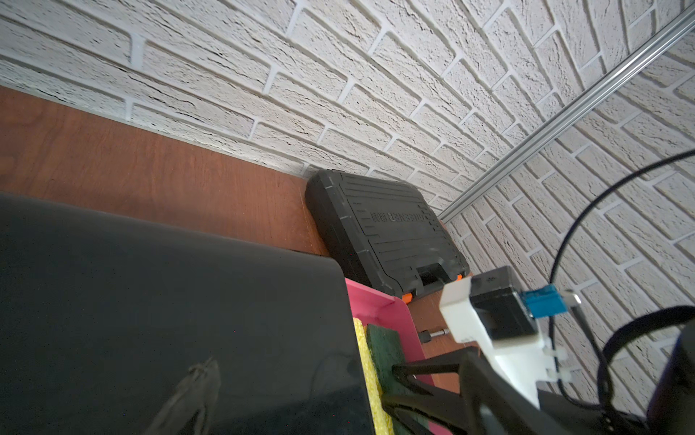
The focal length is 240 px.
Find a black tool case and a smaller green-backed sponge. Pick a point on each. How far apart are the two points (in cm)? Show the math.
Black tool case: at (384, 229), depth ≈ 47.0 cm
Smaller green-backed sponge: at (384, 347), depth ≈ 26.0 cm
Difference across the image ≈ 11.9 cm
Depth difference = 47.0 − 26.0 = 21.0 cm
Distance = √(difference across the image² + depth difference²) = √(11.9² + 21.0²) = 24.1 cm
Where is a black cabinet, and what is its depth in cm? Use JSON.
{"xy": [169, 301], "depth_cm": 12.1}
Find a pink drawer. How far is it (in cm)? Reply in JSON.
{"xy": [379, 305], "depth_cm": 29.9}
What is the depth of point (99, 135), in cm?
34.3
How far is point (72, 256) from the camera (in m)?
0.11
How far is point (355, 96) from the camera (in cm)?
47.5
